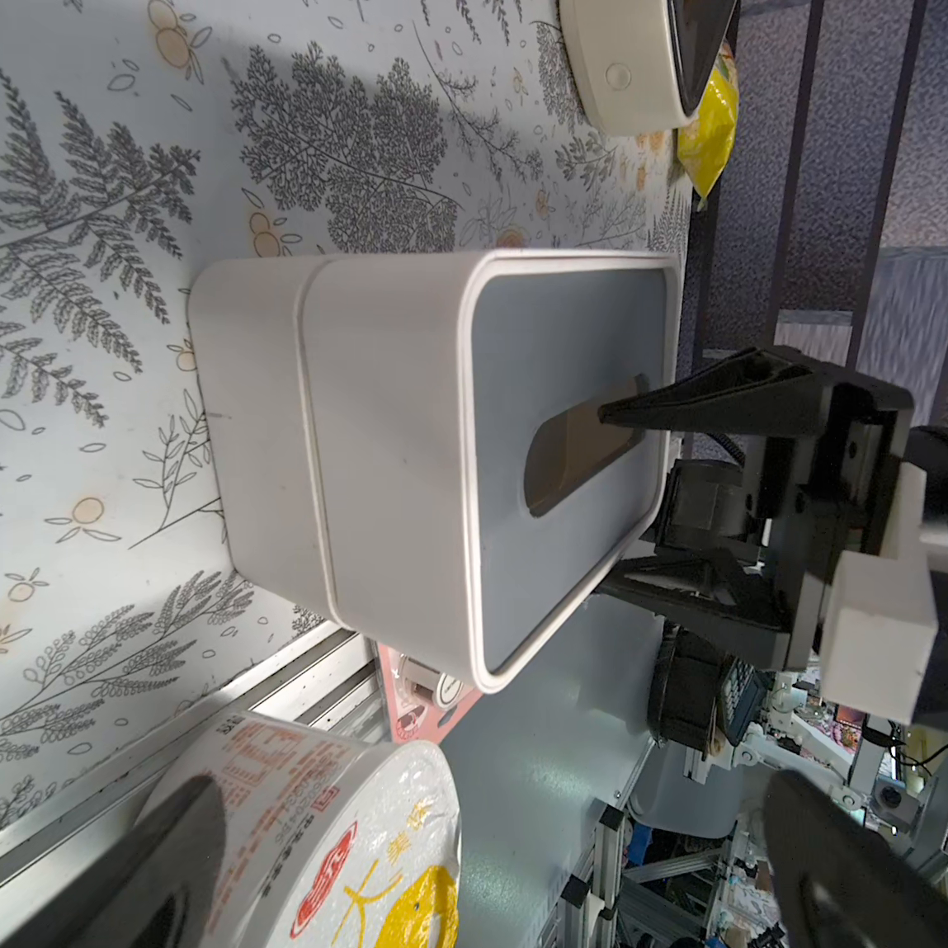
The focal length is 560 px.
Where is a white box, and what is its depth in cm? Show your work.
Position in the image: (388, 373)
Edge pixels: (430, 666), (435, 255)
Span in the image = √((435 - 430)² + (666 - 255)²) = 411 px
True span ≈ 11.0 cm
Distance = focal length · true span / span in the image = 560 · 11.0 / 411 = 15.0 cm
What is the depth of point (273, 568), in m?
0.205
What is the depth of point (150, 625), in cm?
20.0
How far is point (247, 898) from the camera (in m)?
0.158
